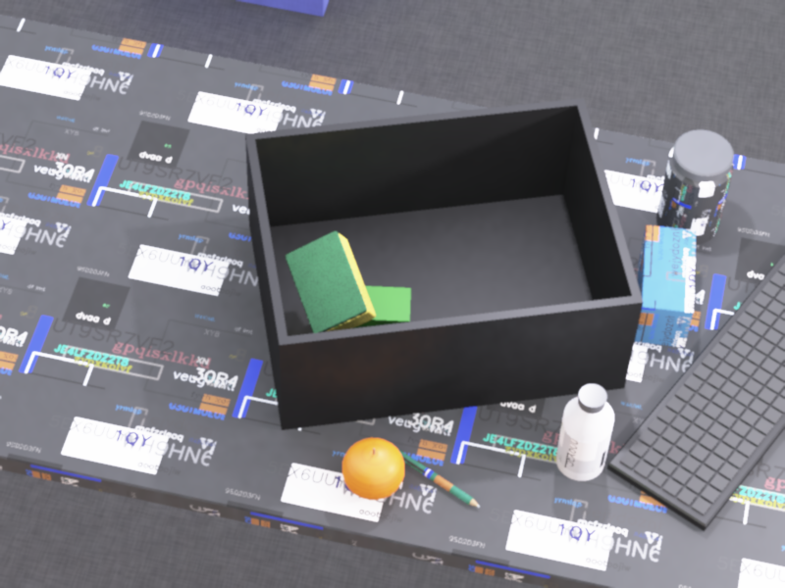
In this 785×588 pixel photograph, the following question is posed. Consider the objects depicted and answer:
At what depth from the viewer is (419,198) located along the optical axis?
8.232 ft

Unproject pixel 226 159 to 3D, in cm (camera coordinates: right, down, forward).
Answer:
(-20.7, -16.8, 257.2)

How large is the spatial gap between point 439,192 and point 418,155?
80 millimetres

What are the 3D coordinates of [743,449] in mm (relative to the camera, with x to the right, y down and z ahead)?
(395, 175, 2322)

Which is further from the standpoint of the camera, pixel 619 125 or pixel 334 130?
pixel 619 125

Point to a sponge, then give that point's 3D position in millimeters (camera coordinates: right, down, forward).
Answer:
[330, 284], at (-70, -10, 2320)

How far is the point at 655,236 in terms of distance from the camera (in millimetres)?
2428

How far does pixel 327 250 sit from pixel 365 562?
105.1 centimetres

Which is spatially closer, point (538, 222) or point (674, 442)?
point (674, 442)

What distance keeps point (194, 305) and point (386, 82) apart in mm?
1507

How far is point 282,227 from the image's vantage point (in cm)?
250.6

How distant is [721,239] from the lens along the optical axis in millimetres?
2520

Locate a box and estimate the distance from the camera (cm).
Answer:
(666, 285), 238.6 cm

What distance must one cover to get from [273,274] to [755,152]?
175.1 cm

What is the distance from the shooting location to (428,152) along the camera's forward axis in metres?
2.441

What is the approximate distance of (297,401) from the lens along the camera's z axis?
229.5 cm

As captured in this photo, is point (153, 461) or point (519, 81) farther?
point (519, 81)

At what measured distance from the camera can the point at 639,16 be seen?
157.17 inches

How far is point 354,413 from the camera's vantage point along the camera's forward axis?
233.4 cm
